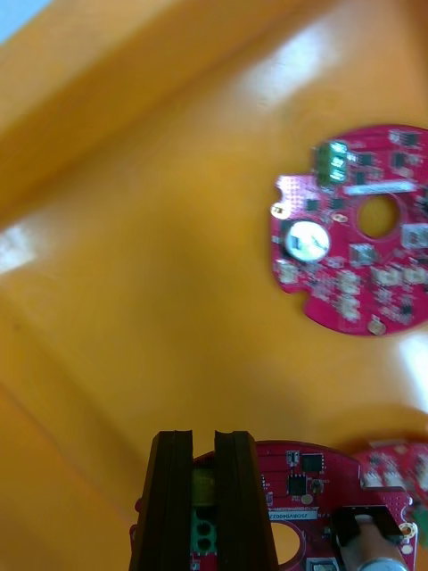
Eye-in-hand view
Query: For my depth test, please say which of the point at (41, 521) and the point at (259, 56) is the farther object.
Result: Between the point at (41, 521) and the point at (259, 56), the one lying at greater depth is the point at (41, 521).
Query: Please tell me the depth of the point at (135, 193) as seen from the camera. No need to be exact.
Result: From the lens, the point at (135, 193) is about 16 centimetres away.
Query: How far is the point at (183, 243) from where the picture was taken? No need to be exact.
Result: The image puts the point at (183, 243) at a depth of 17 centimetres.
Query: If I'm looking through this camera, how far away is the point at (179, 111)? No need to be exact.
Result: The z-distance from the camera to the point at (179, 111) is 15 centimetres.
Query: Say the depth of the point at (202, 45). No need to be exact.
Result: The point at (202, 45) has a depth from the camera of 13 centimetres.
Query: please estimate depth for the point at (362, 23)
No need to be exact.
Result: The camera sees the point at (362, 23) at a depth of 13 centimetres.
Query: Measure how far the point at (183, 243) and the point at (135, 193) are from each other. No need to be exact.
Result: The direct distance between the point at (183, 243) and the point at (135, 193) works out to 3 centimetres.
